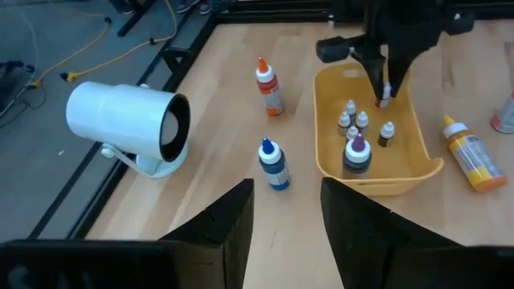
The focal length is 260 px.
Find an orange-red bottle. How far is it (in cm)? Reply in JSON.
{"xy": [267, 77], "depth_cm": 41.9}
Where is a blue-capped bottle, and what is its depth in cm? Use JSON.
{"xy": [271, 157], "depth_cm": 33.1}
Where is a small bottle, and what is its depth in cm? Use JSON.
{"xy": [479, 167], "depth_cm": 32.8}
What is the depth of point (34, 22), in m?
3.271
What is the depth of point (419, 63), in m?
0.481
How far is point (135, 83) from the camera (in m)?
2.157
